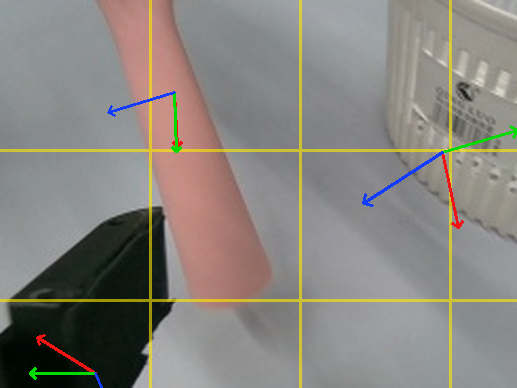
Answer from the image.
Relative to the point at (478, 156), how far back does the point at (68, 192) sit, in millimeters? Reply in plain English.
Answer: Roughly 80 millimetres farther from the camera.
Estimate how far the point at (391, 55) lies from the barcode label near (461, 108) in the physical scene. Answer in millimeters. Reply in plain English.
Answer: Best guess: 49 millimetres.
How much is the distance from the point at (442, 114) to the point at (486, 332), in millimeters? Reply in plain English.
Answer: Estimated: 87 millimetres.
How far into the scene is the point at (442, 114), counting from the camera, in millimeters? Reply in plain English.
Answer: It's roughly 176 millimetres from the lens.
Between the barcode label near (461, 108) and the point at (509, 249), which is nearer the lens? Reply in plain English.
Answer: The closer one is the barcode label near (461, 108).
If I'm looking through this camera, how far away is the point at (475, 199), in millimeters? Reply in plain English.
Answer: Roughly 189 millimetres from the viewpoint.
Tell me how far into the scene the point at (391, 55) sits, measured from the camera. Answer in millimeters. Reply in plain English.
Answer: Around 200 millimetres.
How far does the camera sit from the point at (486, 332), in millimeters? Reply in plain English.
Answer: That's 171 millimetres.
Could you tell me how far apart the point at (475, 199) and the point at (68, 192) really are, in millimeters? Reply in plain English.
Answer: Approximately 202 millimetres.
